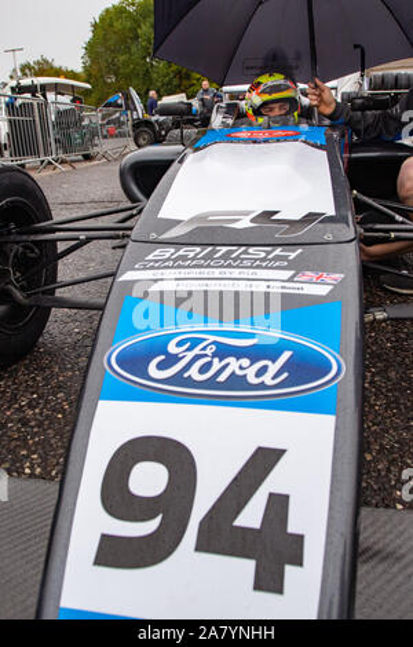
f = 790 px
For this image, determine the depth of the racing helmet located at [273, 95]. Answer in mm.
I'd say 3878 mm.
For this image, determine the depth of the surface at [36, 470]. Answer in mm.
I'd say 3081 mm.
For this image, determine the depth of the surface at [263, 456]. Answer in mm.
I'd say 2413 mm.
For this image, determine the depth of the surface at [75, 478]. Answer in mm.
I'd say 2452 mm.
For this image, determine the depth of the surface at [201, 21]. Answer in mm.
I'd say 4432 mm.
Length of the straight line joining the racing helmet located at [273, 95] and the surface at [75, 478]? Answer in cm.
Best guess: 227.0 cm.
